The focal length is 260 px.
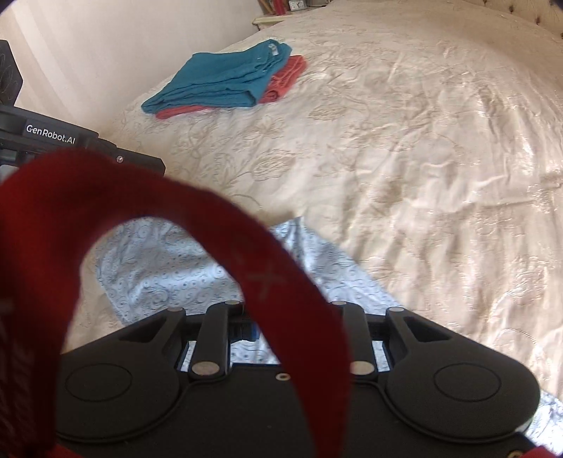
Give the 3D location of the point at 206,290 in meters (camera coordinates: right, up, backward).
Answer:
(-0.078, -0.058, -0.249)

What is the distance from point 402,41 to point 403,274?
68.0 cm

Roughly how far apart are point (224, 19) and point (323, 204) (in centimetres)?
166.4

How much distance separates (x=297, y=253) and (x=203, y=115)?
15.17 inches

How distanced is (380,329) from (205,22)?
5.739 feet

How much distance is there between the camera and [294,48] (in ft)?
1.908

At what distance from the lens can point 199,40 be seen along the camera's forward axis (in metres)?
1.200

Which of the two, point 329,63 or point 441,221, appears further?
point 329,63

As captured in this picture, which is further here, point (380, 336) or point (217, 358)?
point (380, 336)

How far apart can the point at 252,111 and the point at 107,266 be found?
34.7cm

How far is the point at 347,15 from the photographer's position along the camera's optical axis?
2.488 ft

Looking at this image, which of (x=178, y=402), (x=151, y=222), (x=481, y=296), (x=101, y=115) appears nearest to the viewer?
(x=178, y=402)

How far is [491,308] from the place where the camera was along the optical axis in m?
0.178

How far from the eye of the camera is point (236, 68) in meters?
0.411

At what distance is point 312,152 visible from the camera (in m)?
0.326

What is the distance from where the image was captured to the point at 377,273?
229 millimetres

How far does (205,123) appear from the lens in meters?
0.454

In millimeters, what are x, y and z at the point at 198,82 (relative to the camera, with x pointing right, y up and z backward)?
(-173, 297, -443)

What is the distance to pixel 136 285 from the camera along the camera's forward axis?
26.7 centimetres

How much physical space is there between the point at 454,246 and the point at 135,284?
349 millimetres

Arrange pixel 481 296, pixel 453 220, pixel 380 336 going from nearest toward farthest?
1. pixel 380 336
2. pixel 481 296
3. pixel 453 220

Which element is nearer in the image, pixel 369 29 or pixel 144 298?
pixel 144 298

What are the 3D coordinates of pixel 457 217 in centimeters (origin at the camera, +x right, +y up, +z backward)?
(18.4, 1.6, -23.5)
